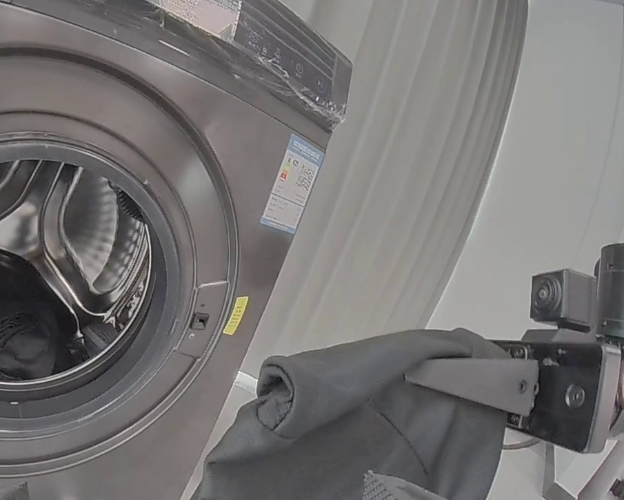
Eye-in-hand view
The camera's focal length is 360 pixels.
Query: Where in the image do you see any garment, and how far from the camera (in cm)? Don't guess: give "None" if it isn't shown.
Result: (313,494), 13.5 centimeters
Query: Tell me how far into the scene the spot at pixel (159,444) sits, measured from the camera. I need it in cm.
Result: 42.3
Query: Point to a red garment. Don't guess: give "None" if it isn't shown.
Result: None
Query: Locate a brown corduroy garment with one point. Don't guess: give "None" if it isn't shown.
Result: None
